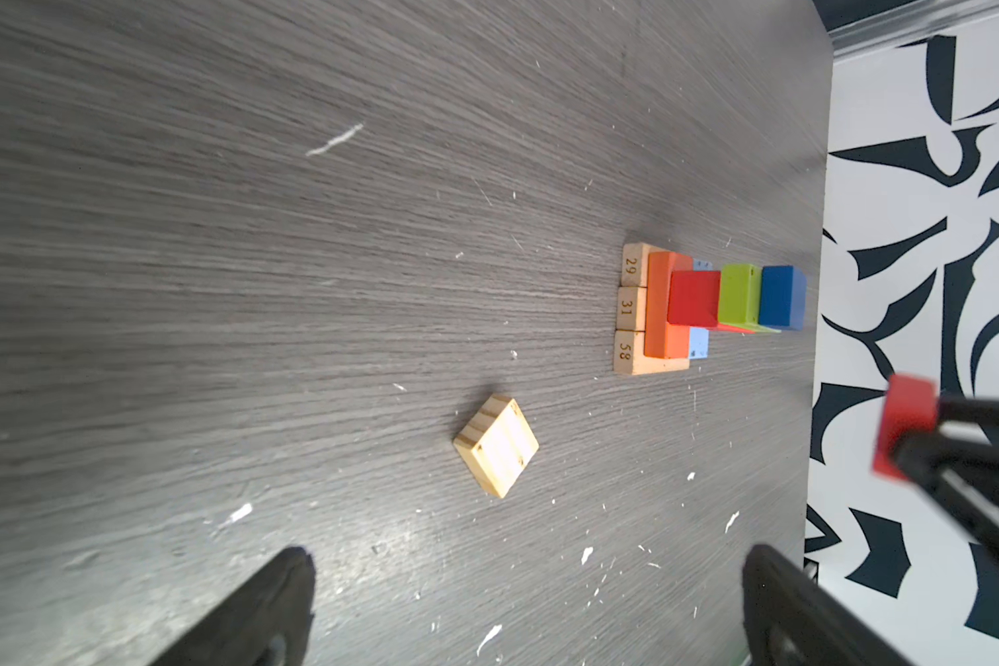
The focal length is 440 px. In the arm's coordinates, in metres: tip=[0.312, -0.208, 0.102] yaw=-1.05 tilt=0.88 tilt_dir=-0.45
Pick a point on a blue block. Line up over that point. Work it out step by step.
Blue block: at (781, 309)
Where the gripper would land: (340, 471)
Error right in the image ≈ 0.191 m
Error up in the image ≈ 0.053 m
Image right, in the arm's axes = (cos(yaw), sin(yaw)) = (cos(-1.05), sin(-1.05)) = (0.498, -0.867)
Image up, in the arm's axes = (-sin(yaw), cos(yaw)) = (0.867, 0.498)
Move = error right × image right + error up × image up = 0.191 × (0.498, -0.867) + 0.053 × (0.867, 0.498) = (0.141, -0.139) m
New position = tip + move = (0.312, -0.208) + (0.141, -0.139) = (0.453, -0.347) m
Length of the move = √(0.141² + (-0.139)²) = 0.198 m
Lined up before the move (within 0.02 m)? 0.198 ≥ 0.02, so no
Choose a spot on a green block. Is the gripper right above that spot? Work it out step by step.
Green block: at (742, 276)
Where the gripper would land: (340, 471)
Error right in the image ≈ 0.175 m
Error up in the image ≈ 0.069 m
Image right, in the arm's axes = (cos(yaw), sin(yaw)) = (cos(-1.05), sin(-1.05)) = (0.498, -0.867)
Image up, in the arm's axes = (-sin(yaw), cos(yaw)) = (0.867, 0.498)
Move = error right × image right + error up × image up = 0.175 × (0.498, -0.867) + 0.069 × (0.867, 0.498) = (0.147, -0.117) m
New position = tip + move = (0.312, -0.208) + (0.147, -0.117) = (0.459, -0.325) m
Length of the move = √(0.147² + (-0.117)²) = 0.188 m
Lined up (within 0.02 m)? 0.188 ≥ 0.02, so no
